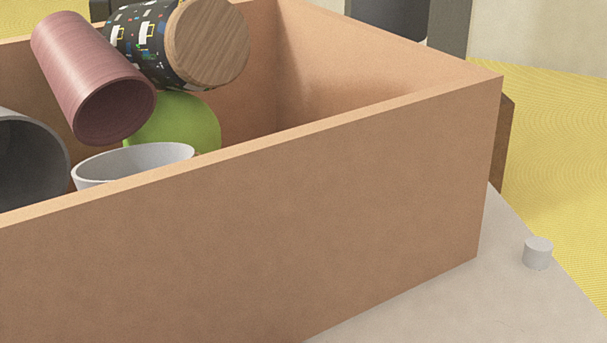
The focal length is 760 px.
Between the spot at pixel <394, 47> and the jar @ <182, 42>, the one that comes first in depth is the jar @ <182, 42>.
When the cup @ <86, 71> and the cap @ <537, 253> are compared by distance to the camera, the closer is the cup.
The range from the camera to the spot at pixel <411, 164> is 22.1 inches.
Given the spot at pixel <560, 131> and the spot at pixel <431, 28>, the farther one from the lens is the spot at pixel <560, 131>.
